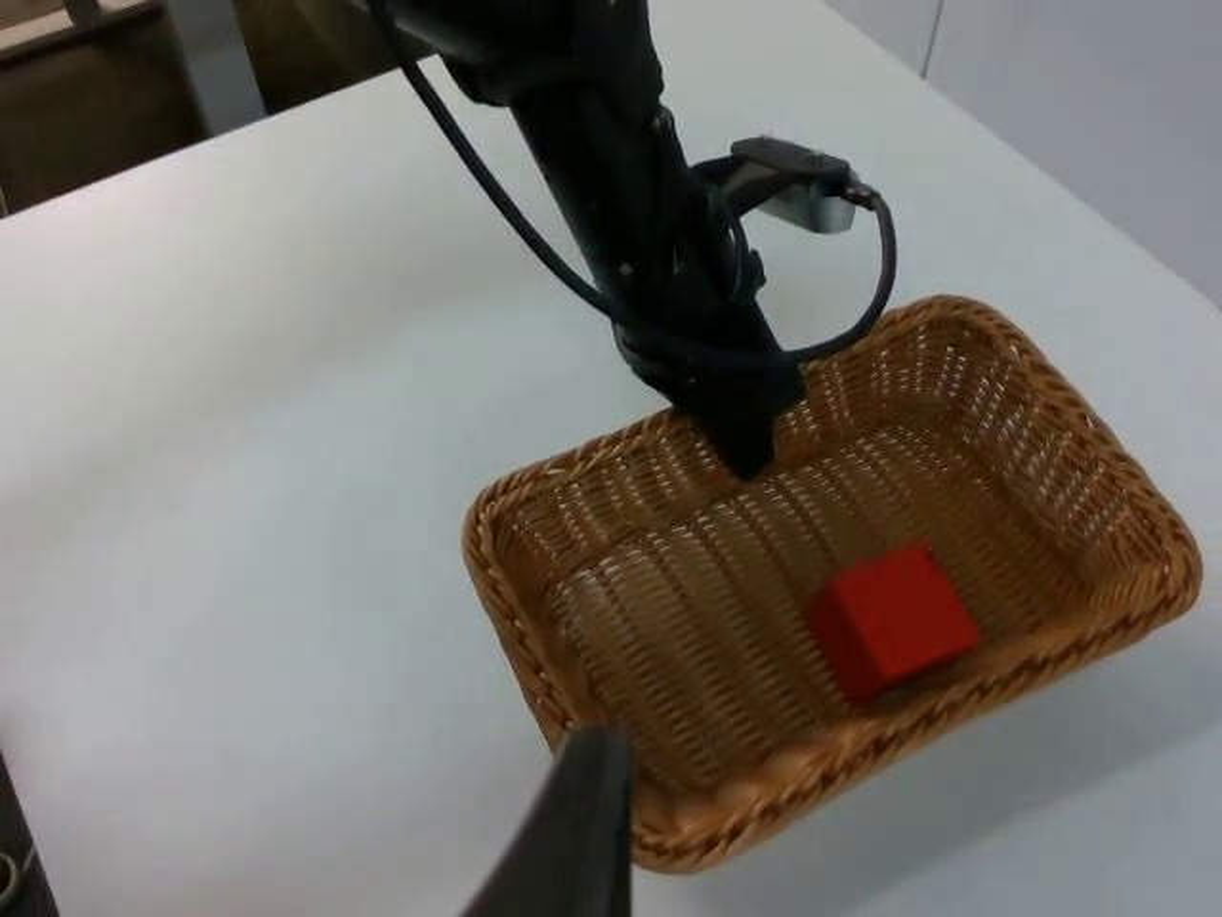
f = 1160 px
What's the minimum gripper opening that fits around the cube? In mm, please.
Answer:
67 millimeters
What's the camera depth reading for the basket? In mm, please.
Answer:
509 millimeters
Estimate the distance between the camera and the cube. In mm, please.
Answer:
500 millimeters
